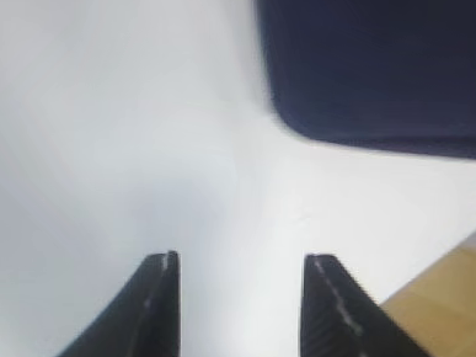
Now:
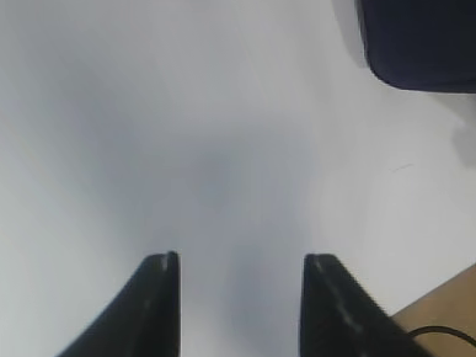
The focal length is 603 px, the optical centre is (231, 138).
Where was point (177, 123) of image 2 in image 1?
[71, 174]
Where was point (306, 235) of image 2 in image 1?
[211, 289]
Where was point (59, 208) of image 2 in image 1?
out of view
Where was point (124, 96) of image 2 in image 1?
[8, 144]
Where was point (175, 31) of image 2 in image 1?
[71, 68]
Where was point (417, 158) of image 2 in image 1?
[324, 201]
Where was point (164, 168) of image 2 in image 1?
[54, 225]
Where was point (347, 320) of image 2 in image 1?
on the gripper
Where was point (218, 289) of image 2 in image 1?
out of view
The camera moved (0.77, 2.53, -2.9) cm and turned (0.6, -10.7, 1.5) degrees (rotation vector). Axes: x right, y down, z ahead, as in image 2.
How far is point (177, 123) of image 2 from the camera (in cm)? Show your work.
In image 1: (71, 174)
Lens distortion: small
With the camera's turn undone = (71, 174) rotated by (-0.6, 10.7, -1.5) degrees = (188, 182)
Parallax in y = 182 − 123 = 59 px
Pixels from centre = 182 − 138 = 44 px
Depth = (focal length × move down − pixels from centre × move ahead) ÷ parallax = (603 × 2.53 − 44 × (-2.9)) ÷ 59 = (1525.59 − (-127.6)) ÷ 59 = 1653.19 ÷ 59 = 28.0 cm
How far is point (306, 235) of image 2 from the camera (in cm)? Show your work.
In image 1: (211, 289)
Lens distortion: small
With the camera's turn undone = (211, 289) rotated by (-0.6, 10.7, -1.5) degrees = (329, 297)
Parallax in y = 297 − 235 = 62 px
Pixels from centre = 297 − 138 = 159 px
Depth = (focal length × move down − pixels from centre × move ahead) ÷ parallax = (603 × 2.53 − 159 × (-2.9)) ÷ 62 = (1525.59 − (-461.1)) ÷ 62 = 1986.69 ÷ 62 = 32.0 cm
